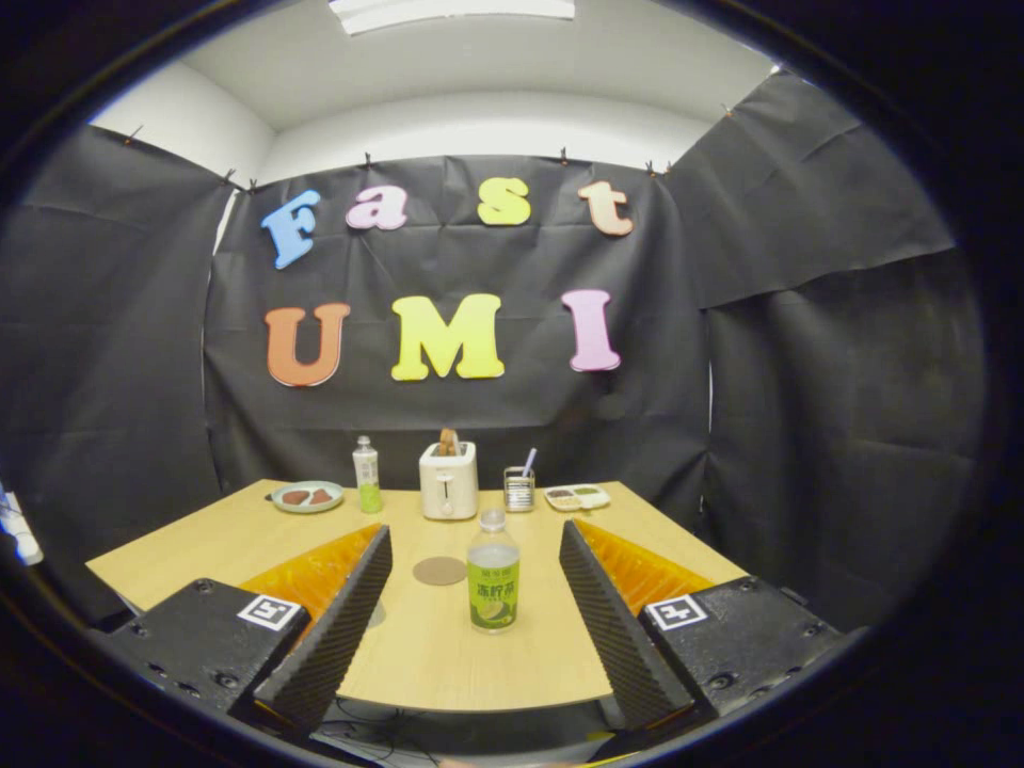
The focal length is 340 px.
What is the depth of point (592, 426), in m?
1.034
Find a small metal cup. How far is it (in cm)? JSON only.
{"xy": [518, 490], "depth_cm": 79.3}
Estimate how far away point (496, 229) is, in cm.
107.9
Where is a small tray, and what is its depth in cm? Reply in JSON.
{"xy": [577, 497], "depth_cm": 80.0}
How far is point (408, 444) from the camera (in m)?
1.030
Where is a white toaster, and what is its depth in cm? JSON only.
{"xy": [448, 481], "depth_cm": 72.3}
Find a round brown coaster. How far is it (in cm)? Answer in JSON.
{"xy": [440, 571], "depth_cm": 50.8}
